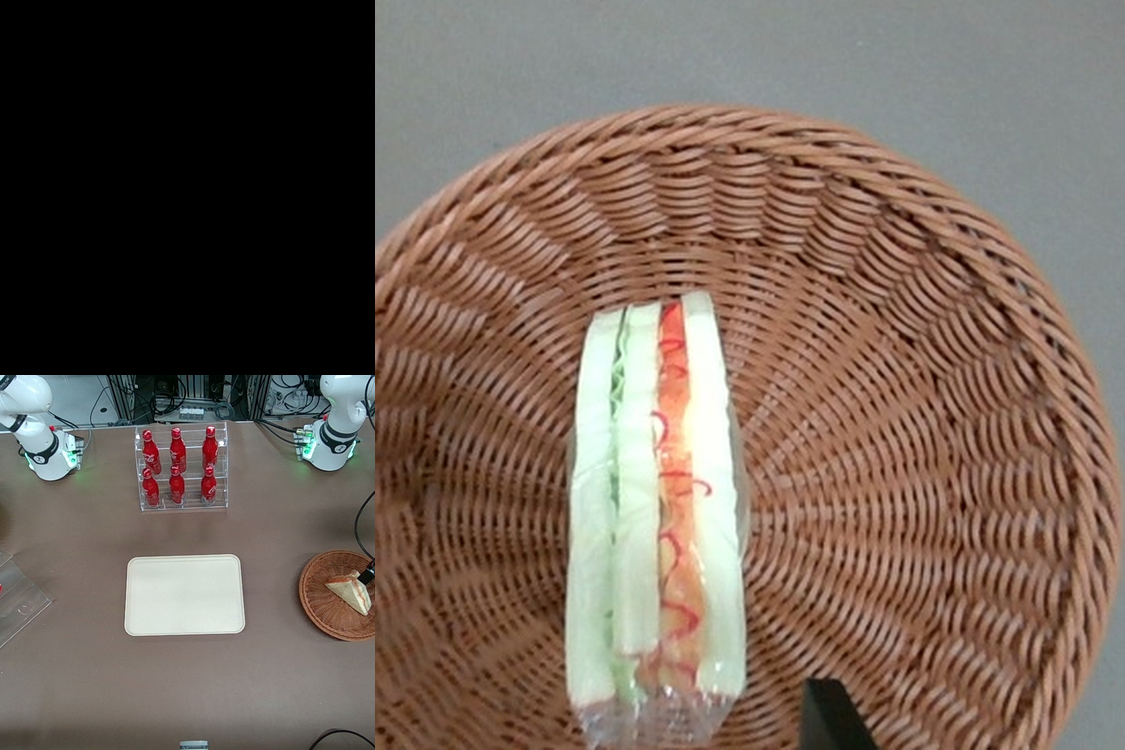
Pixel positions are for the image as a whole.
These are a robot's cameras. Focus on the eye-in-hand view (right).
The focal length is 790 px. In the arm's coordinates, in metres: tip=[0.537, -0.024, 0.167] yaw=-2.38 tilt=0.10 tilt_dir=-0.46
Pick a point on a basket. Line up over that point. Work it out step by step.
Basket: at (904, 447)
Spot straight below the gripper: (593, 618)
Offset right in the image ≈ 0.114 m
Offset up in the image ≈ 0.036 m
Image right, in the arm's axes = (cos(yaw), sin(yaw)) = (cos(-2.38), sin(-2.38)) = (-0.724, -0.690)
Image up, in the arm's axes = (-sin(yaw), cos(yaw)) = (0.690, -0.724)
Move = offset right * image right + offset up * image up = 0.114 * (-0.724, -0.690) + 0.036 * (0.690, -0.724) = (-0.058, -0.105) m
Goal = tip + move = (0.537, -0.024) + (-0.058, -0.105) = (0.479, -0.129) m
Length of the move = sqrt((-0.058)^2 + (-0.105)^2) = 0.120 m
Lined up before the move (within 0.02 m)? 0.120 >= 0.02, so no
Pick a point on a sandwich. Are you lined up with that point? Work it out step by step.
Sandwich: at (657, 524)
Spot straight below the gripper: (593, 618)
Offset right in the image ≈ 0.018 m
Offset up in the image ≈ 0.022 m
Image right, in the arm's axes = (cos(yaw), sin(yaw)) = (cos(-2.38), sin(-2.38)) = (-0.724, -0.690)
Image up, in the arm's axes = (-sin(yaw), cos(yaw)) = (0.690, -0.724)
Move = offset right * image right + offset up * image up = 0.018 * (-0.724, -0.690) + 0.022 * (0.690, -0.724) = (0.002, -0.028) m
Goal = tip + move = (0.537, -0.024) + (0.002, -0.028) = (0.539, -0.052) m
Length of the move = sqrt(0.002^2 + (-0.028)^2) = 0.028 m
Lined up (within 0.02 m)? 0.028 >= 0.02, so no
